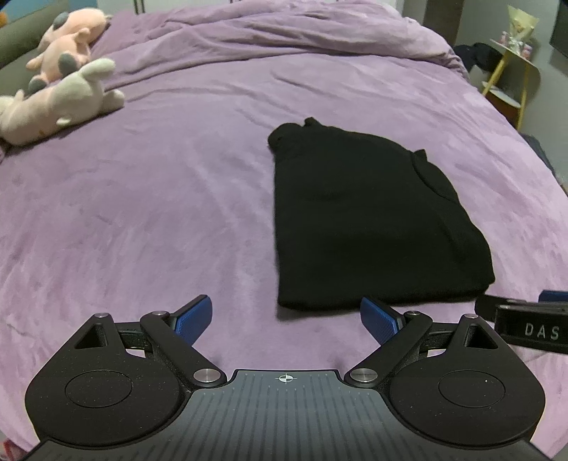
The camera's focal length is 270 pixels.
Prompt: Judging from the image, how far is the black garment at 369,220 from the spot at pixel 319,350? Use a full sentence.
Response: A string stretched from the black garment at 369,220 to the spot at pixel 319,350 would measure 0.127 meters.

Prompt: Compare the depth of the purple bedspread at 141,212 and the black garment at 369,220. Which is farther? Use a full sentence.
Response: Of the purple bedspread at 141,212 and the black garment at 369,220, the one farther from the camera is the purple bedspread.

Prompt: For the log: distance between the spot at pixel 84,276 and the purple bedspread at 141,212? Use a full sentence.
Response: Measured point to point, the spot at pixel 84,276 and the purple bedspread at 141,212 are 0.109 meters apart.

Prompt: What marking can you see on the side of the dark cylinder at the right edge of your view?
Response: It has the word "BODRIK" printed on it in light letters.

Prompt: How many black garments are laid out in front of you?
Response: There is one black garment.

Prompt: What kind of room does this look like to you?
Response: A bedroom

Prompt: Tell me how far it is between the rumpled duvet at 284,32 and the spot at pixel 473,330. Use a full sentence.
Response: Measured in 3D, the distance from the rumpled duvet at 284,32 to the spot at pixel 473,330 is 0.890 meters.

